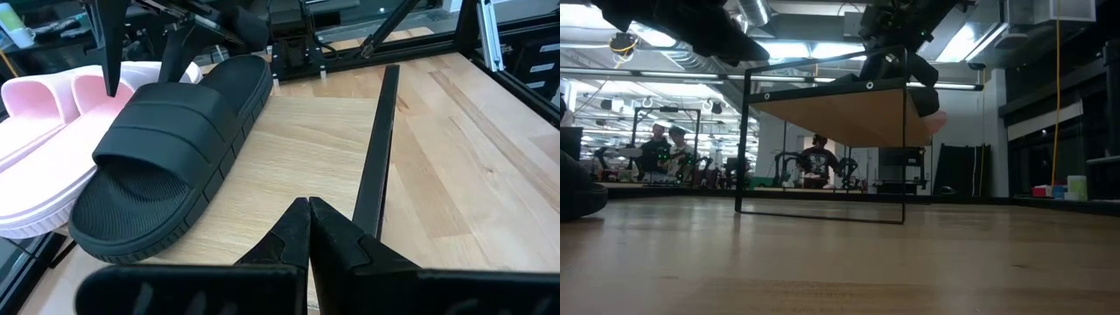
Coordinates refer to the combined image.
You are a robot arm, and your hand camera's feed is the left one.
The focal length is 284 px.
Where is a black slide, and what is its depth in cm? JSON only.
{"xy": [171, 149], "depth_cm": 17.7}
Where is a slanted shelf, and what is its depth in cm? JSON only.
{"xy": [297, 157], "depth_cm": 23.0}
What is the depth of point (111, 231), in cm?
16.7
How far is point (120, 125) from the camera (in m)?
0.20
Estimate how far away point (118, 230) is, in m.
0.17
